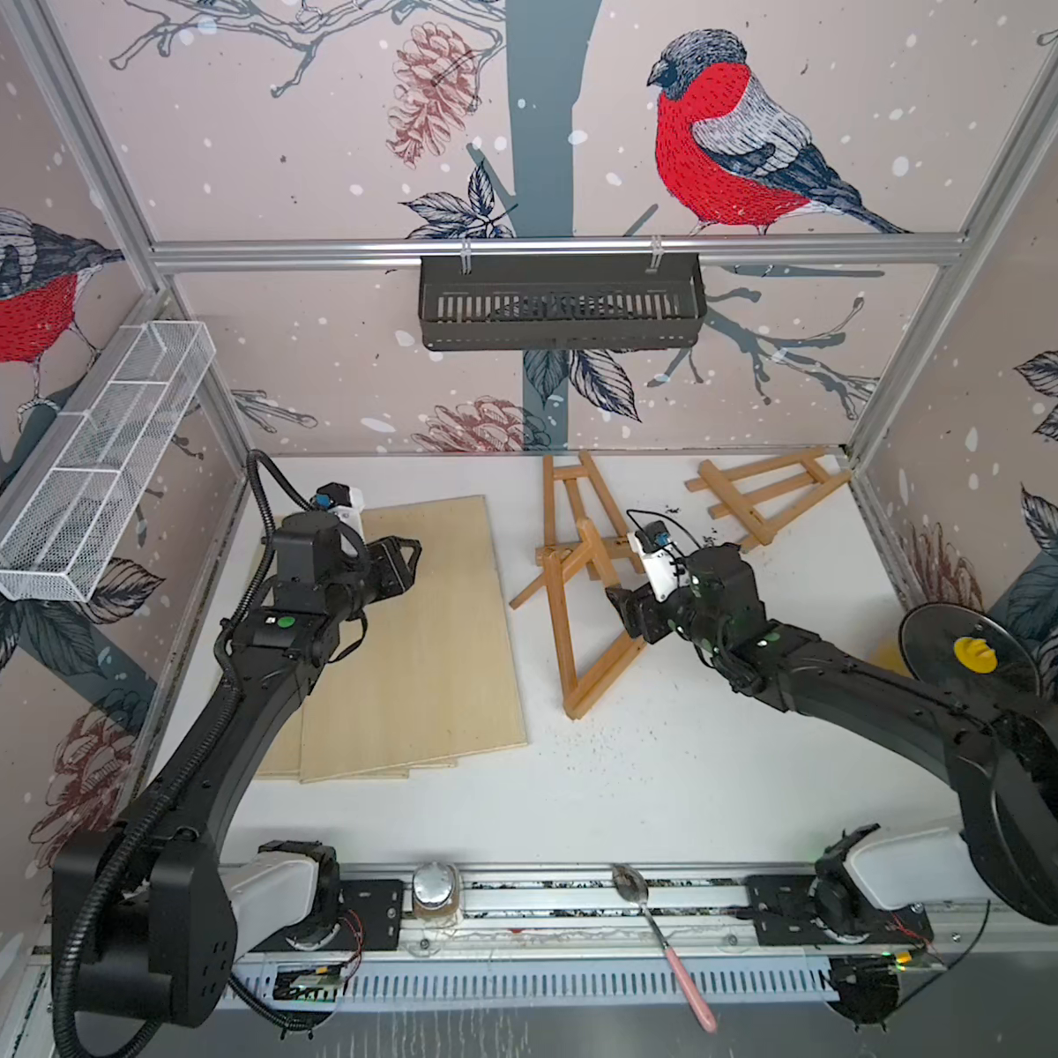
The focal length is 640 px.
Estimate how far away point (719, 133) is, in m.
0.856
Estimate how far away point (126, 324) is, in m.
0.907
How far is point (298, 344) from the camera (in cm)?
108.4
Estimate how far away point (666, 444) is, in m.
1.265
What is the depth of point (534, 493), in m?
1.145
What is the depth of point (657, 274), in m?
0.945
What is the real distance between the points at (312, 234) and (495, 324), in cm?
30.6
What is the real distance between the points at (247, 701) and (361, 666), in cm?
44.0
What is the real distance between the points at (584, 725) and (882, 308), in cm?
81.2
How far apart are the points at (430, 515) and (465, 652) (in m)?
0.274
